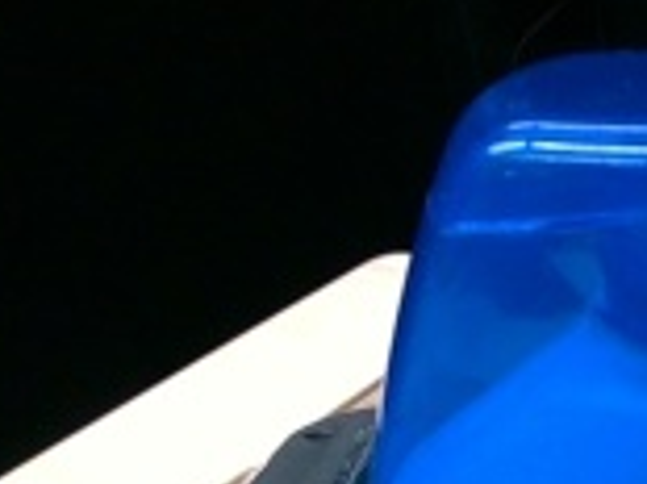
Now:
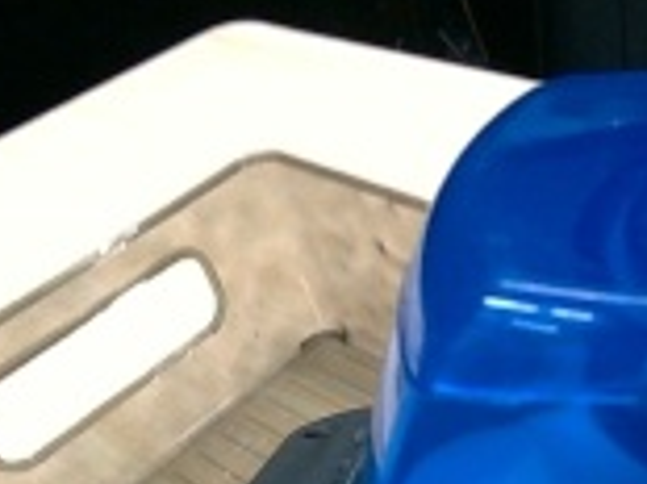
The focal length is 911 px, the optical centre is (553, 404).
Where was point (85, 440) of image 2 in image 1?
out of view
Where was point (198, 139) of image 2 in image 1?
[368, 341]
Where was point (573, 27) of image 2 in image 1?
out of view
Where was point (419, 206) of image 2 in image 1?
hidden
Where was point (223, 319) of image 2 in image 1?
hidden
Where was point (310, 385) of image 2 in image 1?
out of view
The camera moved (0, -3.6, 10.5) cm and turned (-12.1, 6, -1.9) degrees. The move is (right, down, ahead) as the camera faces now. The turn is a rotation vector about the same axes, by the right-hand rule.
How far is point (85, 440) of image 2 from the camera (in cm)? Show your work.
In image 1: out of view, so can't triangulate
Depth: about 27.8 cm
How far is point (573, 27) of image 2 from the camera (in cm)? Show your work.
In image 1: out of view, so can't triangulate
Depth: about 130.8 cm
